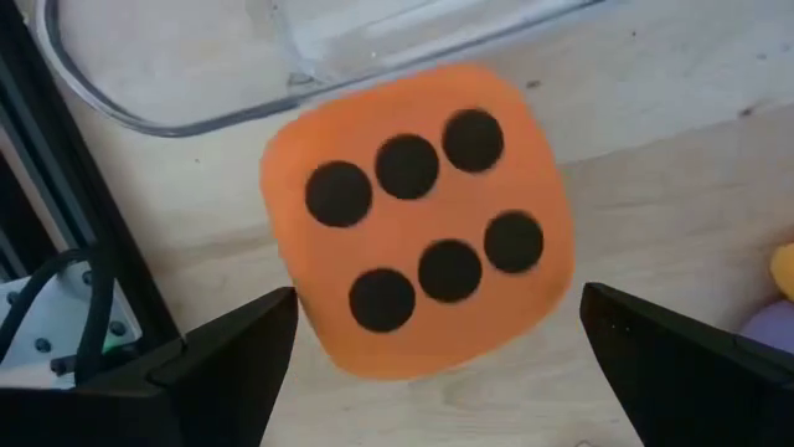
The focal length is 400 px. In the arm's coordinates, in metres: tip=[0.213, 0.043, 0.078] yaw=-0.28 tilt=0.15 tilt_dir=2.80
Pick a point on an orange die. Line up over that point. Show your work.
Orange die: at (412, 185)
Going straight down, the gripper lands at: (437, 297)
Error right in the image ≈ -0.008 m
Error up in the image ≈ 0.030 m
Image right, in the arm's axes = (cos(yaw), sin(yaw)) = (cos(-0.28), sin(-0.28)) = (0.961, -0.276)
Image up, in the arm's axes = (-sin(yaw), cos(yaw)) = (0.276, 0.961)
Move = error right · image right + error up · image up = -0.008 · (0.961, -0.276) + 0.030 · (0.276, 0.961) = (0.001, 0.031) m
Target = tip + move = (0.213, 0.043) + (0.001, 0.031) = (0.214, 0.074) m
Distance to move = √(0.001² + 0.031²) = 0.031 m
Lined up before the move (within 0.02 m)? 0.031 ≥ 0.02, so no
